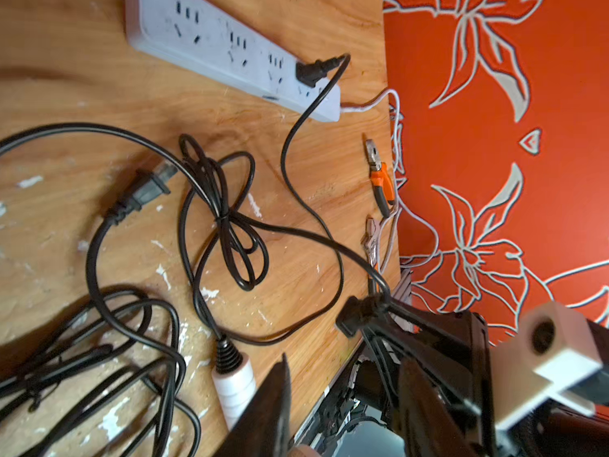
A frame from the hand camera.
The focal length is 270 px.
What distance is the loose plug at <146, 189> from the camera at? Answer in m. Answer in JSON.
=> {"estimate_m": 0.20}
What's the z-distance of the surface at <357, 132> from the camera? Answer in m. Answer in JSON.
=> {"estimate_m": 0.45}
Seen from the camera, which is farther off, the surface at <447, 58> or the surface at <91, 185>? Answer in JSON.
=> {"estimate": "surface at <447, 58>"}
Checking: how far is the surface at <79, 73> from my camera right now? Answer in m. Answer in JSON.
=> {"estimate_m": 0.19}
How far does the camera sit from the surface at <337, 265>? Answer in m. Answer in JSON.
=> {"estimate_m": 0.43}
The surface at <457, 6> — depth? Answer in m. Answer in JSON.
=> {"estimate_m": 0.47}
